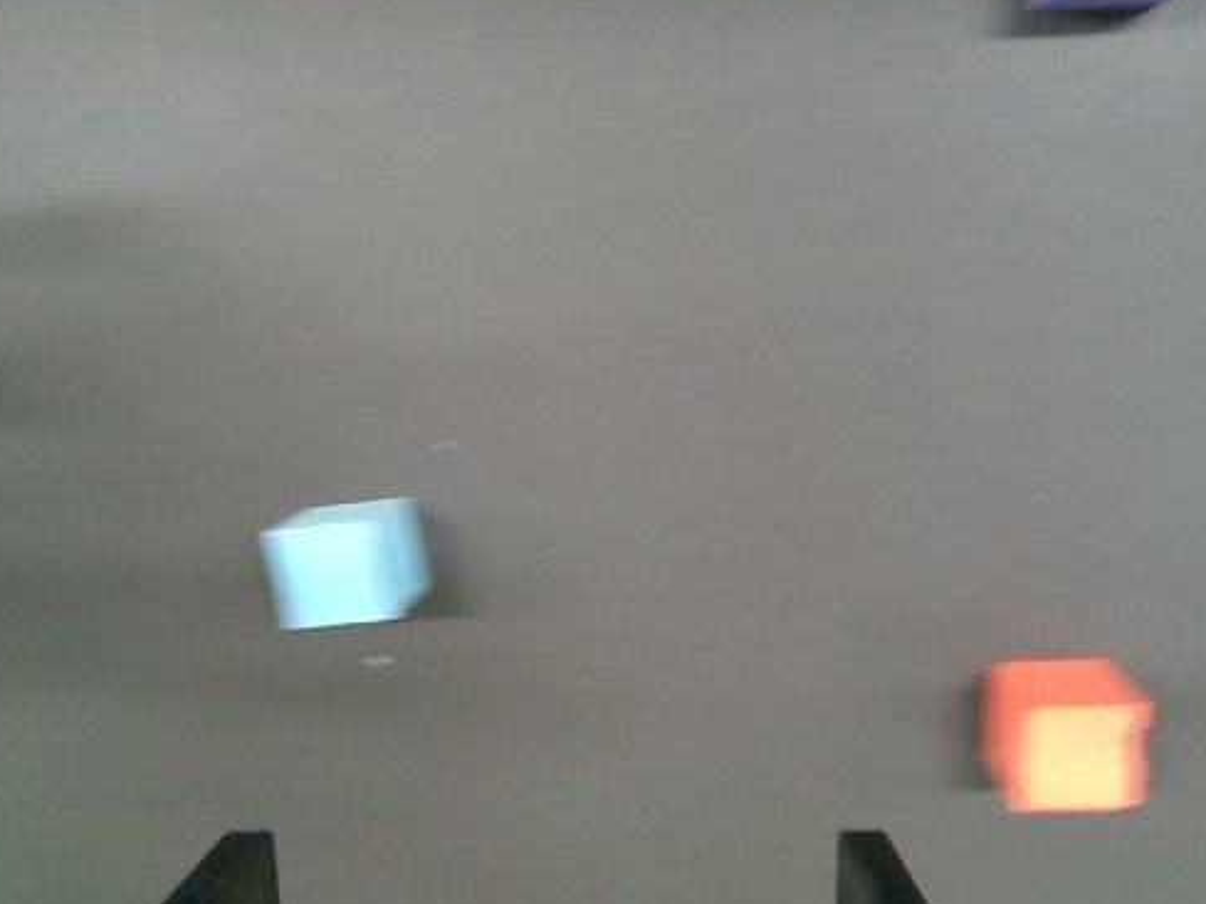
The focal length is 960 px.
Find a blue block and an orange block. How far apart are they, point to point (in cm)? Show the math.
Blue block: pixel (347, 564), depth ≈ 53.4 cm
Orange block: pixel (1071, 734), depth ≈ 51.0 cm
Difference across the image ≈ 40.4 cm
Depth difference = 53.4 − 51.0 = 2.4 cm
Total distance = √(difference across the image² + depth difference²) = √(40.4² + 2.4²) = 40.5 cm
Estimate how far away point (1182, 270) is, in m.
0.497
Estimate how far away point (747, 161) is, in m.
0.507
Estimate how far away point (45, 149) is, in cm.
54.5
